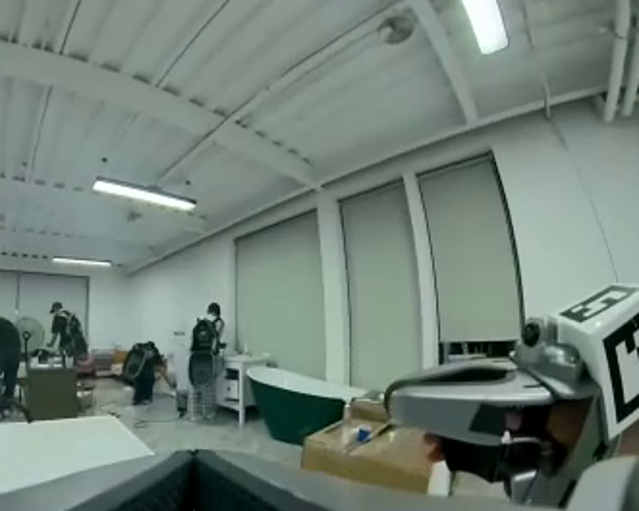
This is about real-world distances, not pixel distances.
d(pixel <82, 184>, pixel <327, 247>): 3.02 m
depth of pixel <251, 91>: 2.22 m
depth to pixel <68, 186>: 2.61 m
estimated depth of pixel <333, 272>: 3.46 m
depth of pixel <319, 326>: 3.59 m
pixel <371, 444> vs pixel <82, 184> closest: pixel <371, 444>
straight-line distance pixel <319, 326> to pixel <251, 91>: 2.61 m
